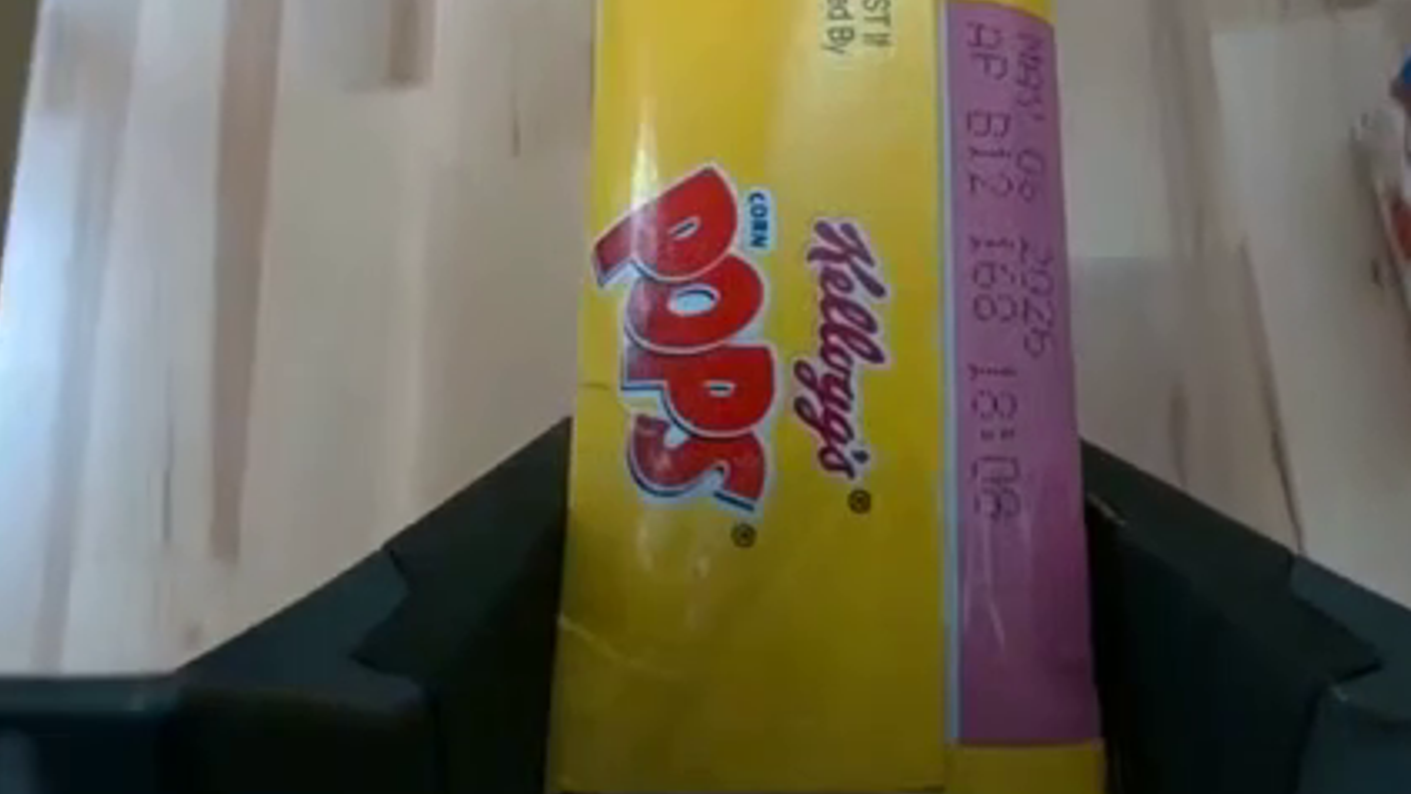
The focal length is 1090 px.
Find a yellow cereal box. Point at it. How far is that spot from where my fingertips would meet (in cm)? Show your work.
Where the fingertips would meet: pixel (817, 468), depth ≈ 11.0 cm
Yellow cereal box: pixel (825, 642), depth ≈ 7.6 cm
Ahead = object depth - fingertip depth = 7.6 - 11.0 = -3.4 cm
Right of the fingertips ≈ -0.3 cm
Down from the fingertips ≈ 0.6 cm
Total distance = sqrt(ahead^2 + right^2 + down^2) = sqrt((-3.4)^2 + (-0.3)^2 + 0.6^2) = 3.5 cm
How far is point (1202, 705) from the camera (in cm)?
6.9
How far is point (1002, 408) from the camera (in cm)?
8.1
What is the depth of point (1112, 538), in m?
0.079
